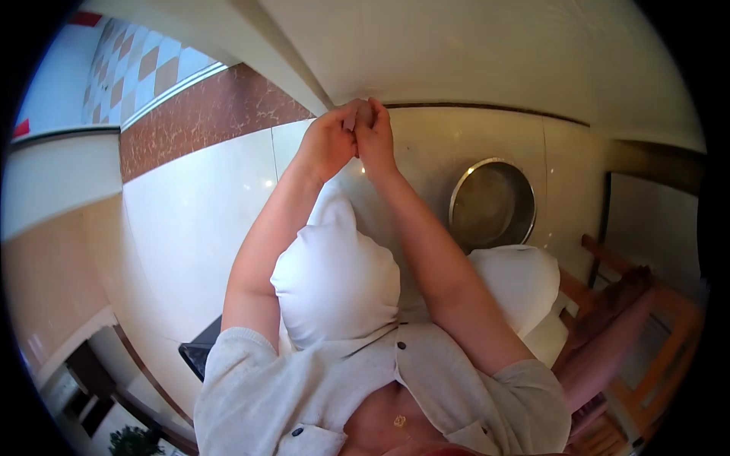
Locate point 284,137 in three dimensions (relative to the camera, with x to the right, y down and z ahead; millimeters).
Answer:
(-194, -243, 556)

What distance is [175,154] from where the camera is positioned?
0.56 meters

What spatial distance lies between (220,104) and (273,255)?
1.761ft

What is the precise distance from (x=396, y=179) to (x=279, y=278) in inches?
8.49

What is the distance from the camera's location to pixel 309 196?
1.045 ft

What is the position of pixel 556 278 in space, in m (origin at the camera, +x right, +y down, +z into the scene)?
(0.312, 0.076, 0.264)

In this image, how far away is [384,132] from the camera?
343 millimetres

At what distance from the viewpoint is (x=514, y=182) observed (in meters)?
0.54

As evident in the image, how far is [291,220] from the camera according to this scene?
0.31 m

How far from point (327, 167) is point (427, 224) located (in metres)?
0.16

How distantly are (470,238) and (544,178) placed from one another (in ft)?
1.06

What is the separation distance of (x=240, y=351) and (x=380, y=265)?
175 millimetres

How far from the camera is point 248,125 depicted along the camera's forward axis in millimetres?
543

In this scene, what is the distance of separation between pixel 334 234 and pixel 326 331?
0.10 meters

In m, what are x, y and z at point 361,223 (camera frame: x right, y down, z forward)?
(0.008, -0.018, 0.597)

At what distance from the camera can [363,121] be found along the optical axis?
1.117 ft

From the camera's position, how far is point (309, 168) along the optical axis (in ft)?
1.00

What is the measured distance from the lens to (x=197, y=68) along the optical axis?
1.576 feet
